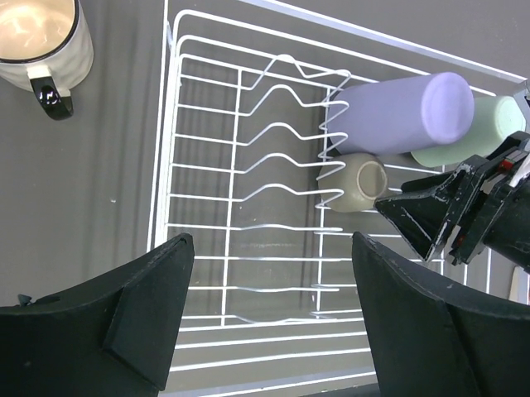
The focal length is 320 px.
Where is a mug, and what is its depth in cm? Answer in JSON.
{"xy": [400, 116], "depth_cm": 28.3}
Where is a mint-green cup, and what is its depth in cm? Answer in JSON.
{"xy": [498, 119], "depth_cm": 32.9}
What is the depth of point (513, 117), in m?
0.336
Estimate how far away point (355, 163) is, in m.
0.334
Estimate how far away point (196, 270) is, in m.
0.344
